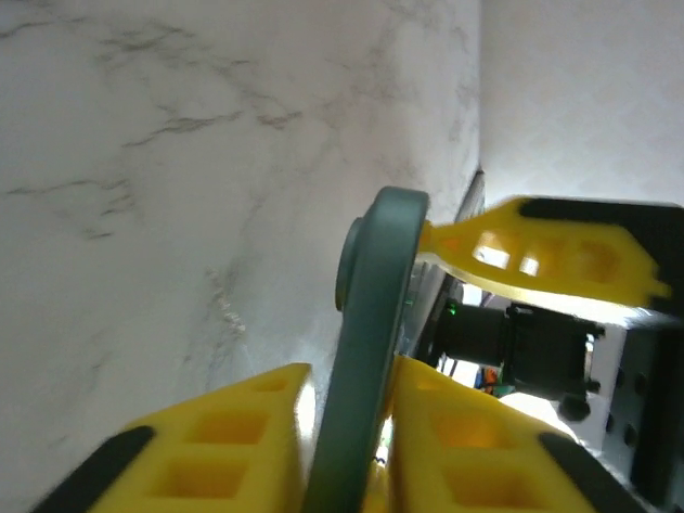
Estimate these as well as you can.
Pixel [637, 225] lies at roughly 10 centimeters from the camera.
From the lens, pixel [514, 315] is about 41 centimeters away.
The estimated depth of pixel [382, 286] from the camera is 6 centimeters.
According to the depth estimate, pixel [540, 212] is 11 centimeters from the camera.
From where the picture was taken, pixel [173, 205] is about 12 centimeters away.
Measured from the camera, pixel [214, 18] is 13 centimeters away.
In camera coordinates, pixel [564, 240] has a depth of 11 centimeters.
